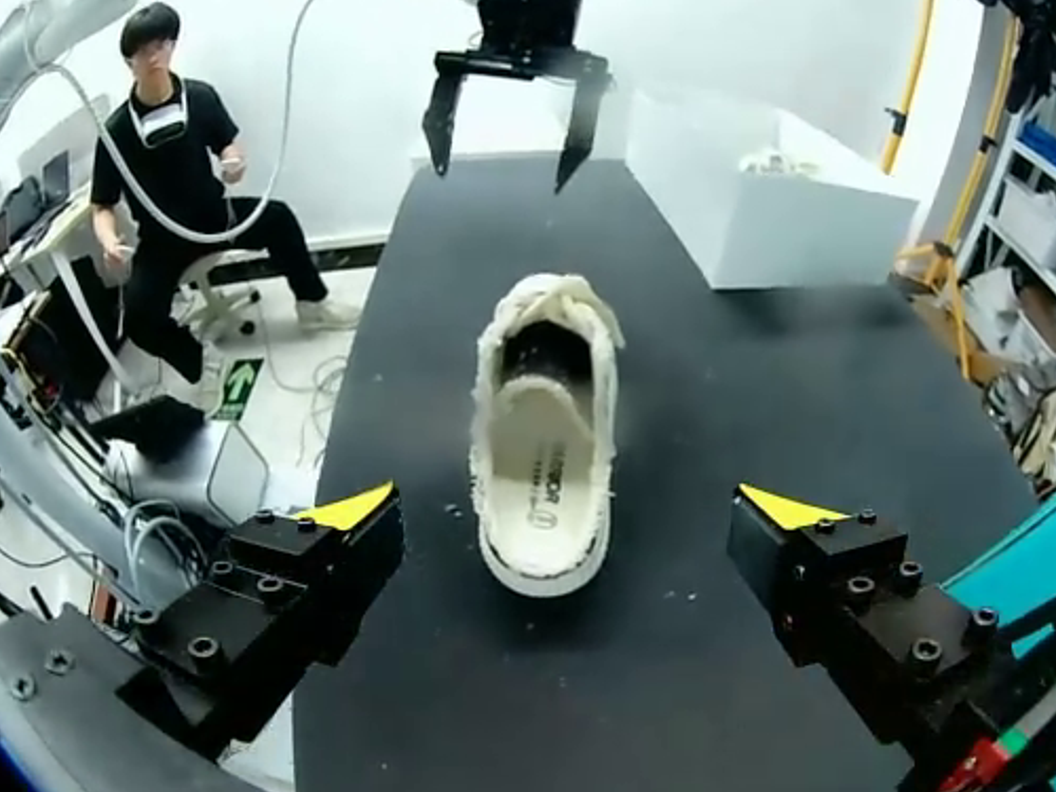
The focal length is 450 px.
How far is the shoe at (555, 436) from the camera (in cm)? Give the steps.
Real size ~ 8.1 cm
Edge pixels: (469, 430), (612, 441)
Apparent size = sqrt((612 - 469)**2 + (441 - 430)**2) = 143 px
Distance from the camera = focal length * real size / apparent size = 450 * 8.1 / 143 = 25.5 cm
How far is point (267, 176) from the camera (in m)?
1.385
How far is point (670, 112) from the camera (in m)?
0.524
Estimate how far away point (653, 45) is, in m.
1.320
